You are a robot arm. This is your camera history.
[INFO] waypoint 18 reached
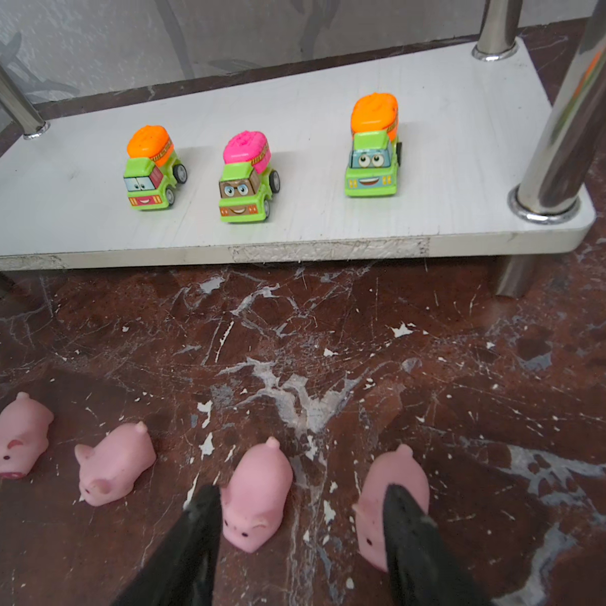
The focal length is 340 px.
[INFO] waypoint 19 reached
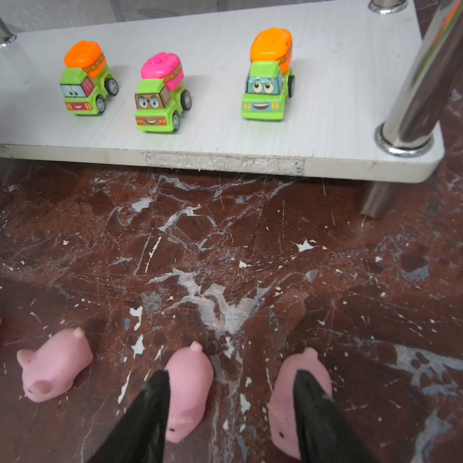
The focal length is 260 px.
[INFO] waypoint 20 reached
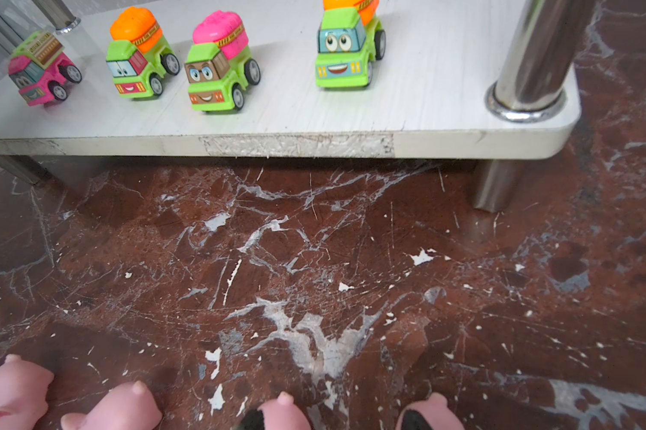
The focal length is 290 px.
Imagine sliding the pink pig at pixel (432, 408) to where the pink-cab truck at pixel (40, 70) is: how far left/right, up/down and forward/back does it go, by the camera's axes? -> 0.273 m left; 0.199 m up; 0.111 m forward
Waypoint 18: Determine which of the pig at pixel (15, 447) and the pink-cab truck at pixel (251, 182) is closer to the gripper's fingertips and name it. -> the pink-cab truck
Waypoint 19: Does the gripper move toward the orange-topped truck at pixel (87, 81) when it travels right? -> no
